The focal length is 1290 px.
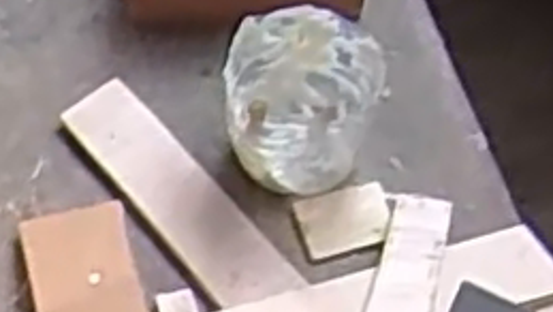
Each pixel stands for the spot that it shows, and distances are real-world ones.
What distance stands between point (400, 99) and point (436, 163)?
0.138 feet

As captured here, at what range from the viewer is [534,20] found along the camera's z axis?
1.382 meters

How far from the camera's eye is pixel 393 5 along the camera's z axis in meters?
0.630

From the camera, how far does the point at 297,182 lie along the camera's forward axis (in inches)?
22.20

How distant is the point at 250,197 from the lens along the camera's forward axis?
57.9 centimetres

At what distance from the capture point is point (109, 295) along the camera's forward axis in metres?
0.523

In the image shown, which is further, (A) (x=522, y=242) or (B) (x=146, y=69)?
(B) (x=146, y=69)

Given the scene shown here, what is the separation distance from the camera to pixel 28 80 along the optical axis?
0.604 metres

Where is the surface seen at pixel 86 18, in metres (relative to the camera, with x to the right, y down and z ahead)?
(-0.092, -0.067, 0.624)

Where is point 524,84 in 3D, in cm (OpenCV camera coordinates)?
(25.1, -7.2, 133.6)

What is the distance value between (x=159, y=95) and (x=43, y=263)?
109 mm

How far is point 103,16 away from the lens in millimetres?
624

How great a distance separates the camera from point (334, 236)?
561 millimetres

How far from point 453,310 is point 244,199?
113 mm

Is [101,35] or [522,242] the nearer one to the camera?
[522,242]

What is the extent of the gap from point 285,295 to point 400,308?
0.049m

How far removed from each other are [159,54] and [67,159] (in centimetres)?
7.1

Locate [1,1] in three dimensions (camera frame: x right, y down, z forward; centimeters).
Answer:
(-13.5, -7.6, 63.0)

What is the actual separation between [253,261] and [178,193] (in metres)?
0.048

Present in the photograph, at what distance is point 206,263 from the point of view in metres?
0.545
